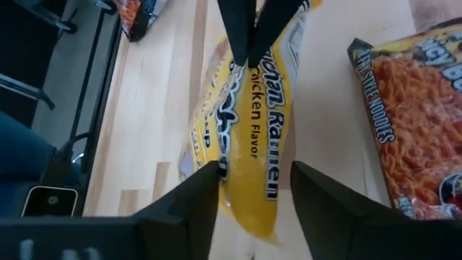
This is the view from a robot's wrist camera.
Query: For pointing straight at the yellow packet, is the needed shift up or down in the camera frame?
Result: up
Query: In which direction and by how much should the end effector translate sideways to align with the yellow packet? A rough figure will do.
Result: left: 8 mm
